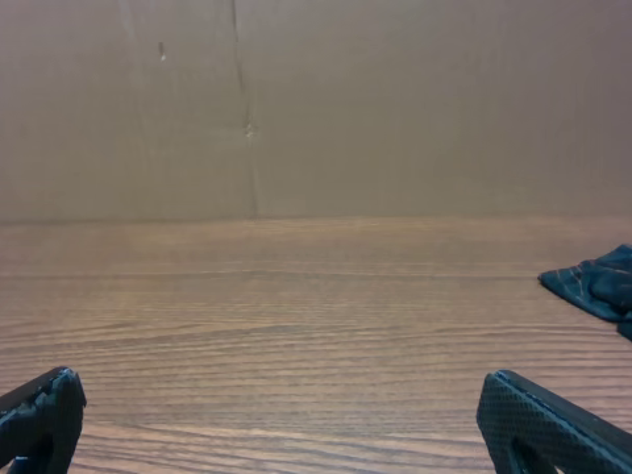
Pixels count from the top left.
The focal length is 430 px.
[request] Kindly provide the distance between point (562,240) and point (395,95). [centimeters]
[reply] 27.4 cm
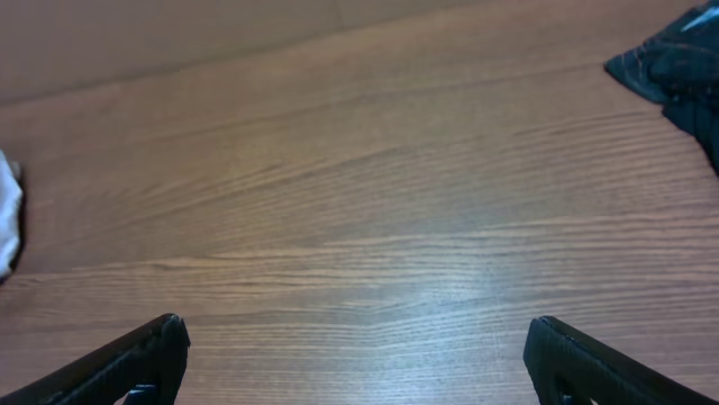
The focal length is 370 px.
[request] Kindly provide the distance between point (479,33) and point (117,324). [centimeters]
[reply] 60.5 cm
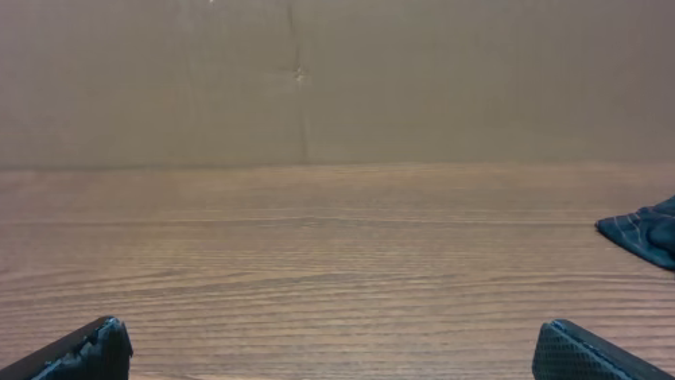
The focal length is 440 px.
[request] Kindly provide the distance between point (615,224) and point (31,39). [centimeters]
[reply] 76.3 cm
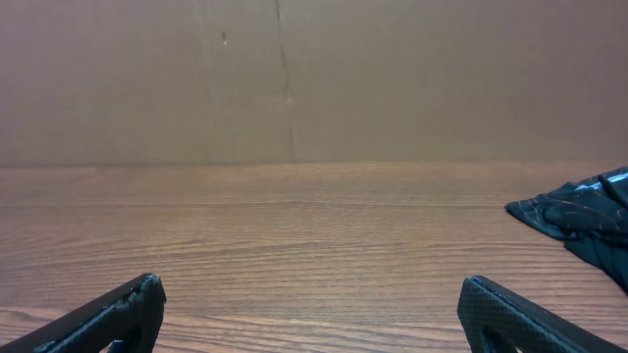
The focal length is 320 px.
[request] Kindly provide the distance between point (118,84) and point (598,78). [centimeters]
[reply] 85.1 cm
